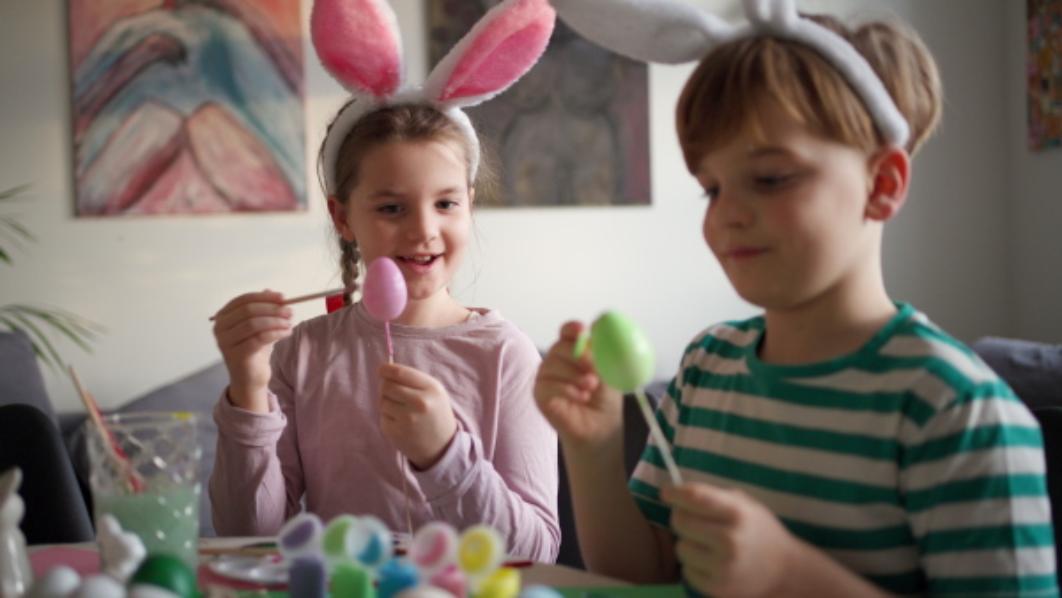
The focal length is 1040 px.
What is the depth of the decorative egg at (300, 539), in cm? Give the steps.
Edges: (300, 513), (300, 556)
Actual span ~ 3.6 cm
Apparent span = 556 - 513 = 43 px
Distance from the camera = focal length * actual span / apparent span = 1040 * 3.6 / 43 = 87.1 cm
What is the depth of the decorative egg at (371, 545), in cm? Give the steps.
Edges: (371, 515), (371, 569)
Actual span ~ 4.4 cm
Apparent span = 569 - 515 = 54 px
Distance from the camera = focal length * actual span / apparent span = 1040 * 4.4 / 54 = 84.7 cm
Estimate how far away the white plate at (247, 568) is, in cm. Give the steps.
Edges: (209, 571), (288, 569)
Actual span ~ 7.9 cm
Apparent span = sqrt((288 - 209)**2 + (571 - 569)**2) = 79 px
Distance from the camera = focal length * actual span / apparent span = 1040 * 7.9 / 79 = 104.0 cm
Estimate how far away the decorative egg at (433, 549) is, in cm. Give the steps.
Edges: (429, 522), (429, 576)
Actual span ~ 4.2 cm
Apparent span = 576 - 522 = 54 px
Distance from the camera = focal length * actual span / apparent span = 1040 * 4.2 / 54 = 80.9 cm
